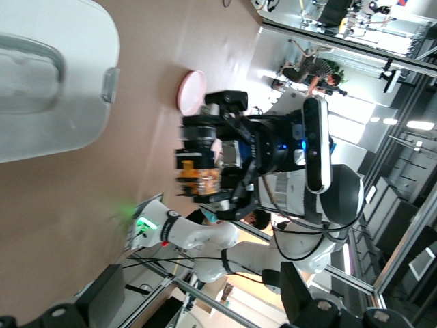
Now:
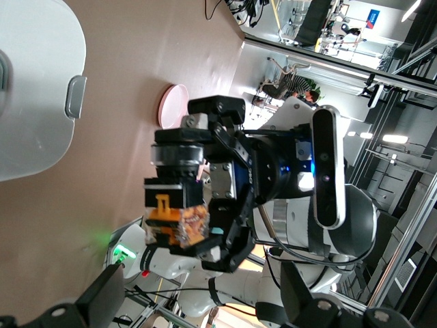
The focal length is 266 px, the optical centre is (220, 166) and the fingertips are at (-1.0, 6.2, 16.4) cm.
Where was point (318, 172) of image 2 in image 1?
[308, 148]
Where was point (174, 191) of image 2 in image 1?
[195, 157]
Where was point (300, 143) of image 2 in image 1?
[295, 126]
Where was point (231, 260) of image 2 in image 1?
[237, 211]
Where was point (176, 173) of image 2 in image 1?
[196, 145]
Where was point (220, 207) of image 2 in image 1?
[230, 174]
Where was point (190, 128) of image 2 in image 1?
[206, 114]
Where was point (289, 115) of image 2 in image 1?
[287, 103]
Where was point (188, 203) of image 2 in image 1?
[204, 166]
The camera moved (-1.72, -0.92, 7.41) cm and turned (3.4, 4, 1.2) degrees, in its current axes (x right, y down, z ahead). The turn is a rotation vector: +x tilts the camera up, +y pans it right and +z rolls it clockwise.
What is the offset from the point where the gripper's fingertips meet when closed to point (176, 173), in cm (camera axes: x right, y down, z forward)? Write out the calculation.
Same point in image 1: (196, 145)
Lens distortion: small
Without the rotation = (196, 145) rotated by (-3.4, -4, -1.2) degrees = (177, 161)
Shift in y = 161 - 173 = -12 px
Pixels from centre = 161 - 166 = -5 px
Depth = (focal length · move down - pixels from centre · move ahead) / shift = (266 · (-0.92) - (-5) · 7.41) / (-12) = (-244.72 - (-37.05)) / (-12) = -207.67 / (-12) = 17.3 cm
Right of the camera = (x - centre x) · depth / focal length = (176 - 220) · 17.3 / 266 = -2.9 cm
Down from the camera = (y - centre y) · depth / focal length = (173 - 166) · 17.3 / 266 = 0.5 cm
Offset = (right, down, depth) - fingertips = (-2.9, 0.5, 17.3) - (-1.0, 6.2, 16.4) = (-1.9, -5.7, 0.9) cm
Would the fingertips close on that exact spot? no
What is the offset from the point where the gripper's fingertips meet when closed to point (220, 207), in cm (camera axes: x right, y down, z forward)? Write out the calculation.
Same point in image 1: (230, 174)
Lens distortion: small
Without the rotation = (230, 174) rotated by (-3.4, -4, -1.2) degrees = (212, 190)
Shift in y = 190 - 207 = -17 px
Pixels from centre = 190 - 166 = 24 px
Depth = (focal length · move down - pixels from centre · move ahead) / shift = (266 · (-0.92) - 24 · 7.41) / (-17) = (-244.72 - 177.84) / (-17) = -422.56 / (-17) = 24.9 cm
Right of the camera = (x - centre x) · depth / focal length = (220 - 220) · 24.9 / 266 = 0.0 cm
Down from the camera = (y - centre y) · depth / focal length = (207 - 166) · 24.9 / 266 = 3.8 cm
Offset = (right, down, depth) - fingertips = (0.0, 3.8, 24.9) - (-1.0, 6.2, 16.4) = (1.0, -2.4, 8.5) cm
Would the fingertips close on that exact spot? no
